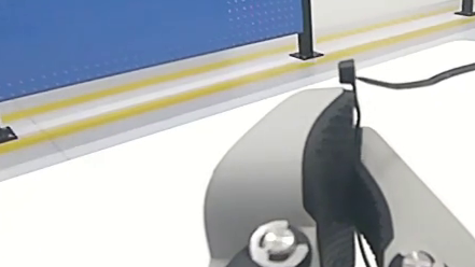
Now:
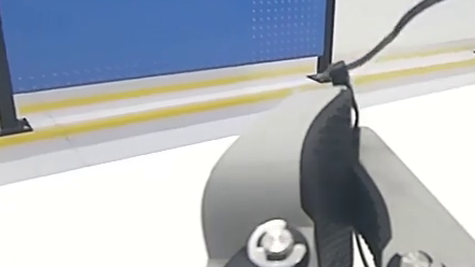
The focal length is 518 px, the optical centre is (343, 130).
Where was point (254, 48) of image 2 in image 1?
[233, 32]
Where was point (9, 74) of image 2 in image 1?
out of view
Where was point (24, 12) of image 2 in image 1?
out of view
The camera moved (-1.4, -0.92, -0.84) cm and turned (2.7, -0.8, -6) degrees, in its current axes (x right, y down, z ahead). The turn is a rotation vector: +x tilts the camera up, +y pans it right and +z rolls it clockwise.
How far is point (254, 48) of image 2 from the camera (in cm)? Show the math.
Match in image 1: (233, 32)
Lens distortion: small
Without the rotation = (233, 32) rotated by (-2.7, 0.8, 6) degrees = (251, 47)
Shift in x = 251 - 254 = -3 px, too small to triangulate
Depth by eye ~ 252.5 cm
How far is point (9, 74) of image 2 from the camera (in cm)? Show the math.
Match in image 1: out of view, so can't triangulate
Depth by eye ~ 184.6 cm
